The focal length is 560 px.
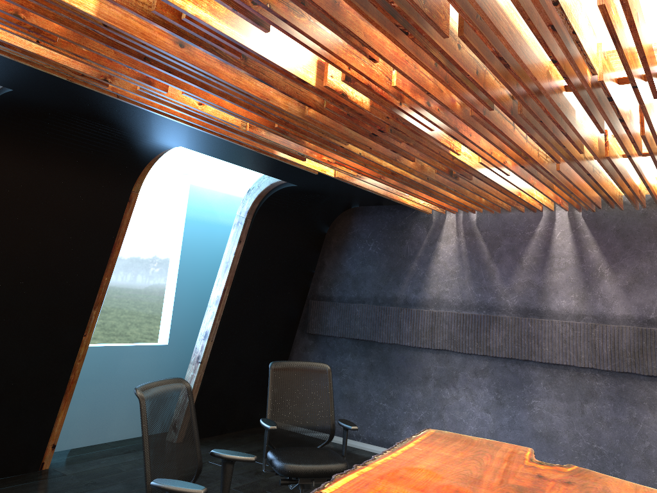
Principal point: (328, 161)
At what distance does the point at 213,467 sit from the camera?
19.0 ft

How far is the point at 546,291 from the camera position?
621 centimetres

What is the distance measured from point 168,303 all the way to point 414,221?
11.1ft

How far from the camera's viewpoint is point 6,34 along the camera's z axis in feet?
9.45

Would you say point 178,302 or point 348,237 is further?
point 348,237

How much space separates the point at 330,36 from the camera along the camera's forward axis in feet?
8.86

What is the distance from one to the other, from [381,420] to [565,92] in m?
5.15

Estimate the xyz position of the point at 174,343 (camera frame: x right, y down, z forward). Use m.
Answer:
(-1.99, 2.33, 7.25)

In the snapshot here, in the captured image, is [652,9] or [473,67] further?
[652,9]

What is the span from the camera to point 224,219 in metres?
8.13

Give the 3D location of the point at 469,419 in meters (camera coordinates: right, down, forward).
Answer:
(1.59, 2.91, 6.35)

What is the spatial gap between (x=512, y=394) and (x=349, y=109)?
14.3ft

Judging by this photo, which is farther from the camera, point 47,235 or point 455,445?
point 47,235

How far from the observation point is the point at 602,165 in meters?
4.29

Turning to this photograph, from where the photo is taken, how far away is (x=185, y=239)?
7.52 meters

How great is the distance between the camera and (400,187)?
568cm

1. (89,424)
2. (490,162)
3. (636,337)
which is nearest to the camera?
(490,162)

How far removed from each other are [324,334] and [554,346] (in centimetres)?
301

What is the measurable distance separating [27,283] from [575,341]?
537 cm

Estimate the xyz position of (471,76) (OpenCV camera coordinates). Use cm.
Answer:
(73, -44, 286)

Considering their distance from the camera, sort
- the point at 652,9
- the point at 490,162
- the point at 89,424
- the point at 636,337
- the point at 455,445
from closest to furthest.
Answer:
the point at 652,9, the point at 455,445, the point at 490,162, the point at 636,337, the point at 89,424

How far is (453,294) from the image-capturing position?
6799mm

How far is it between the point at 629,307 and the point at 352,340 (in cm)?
335
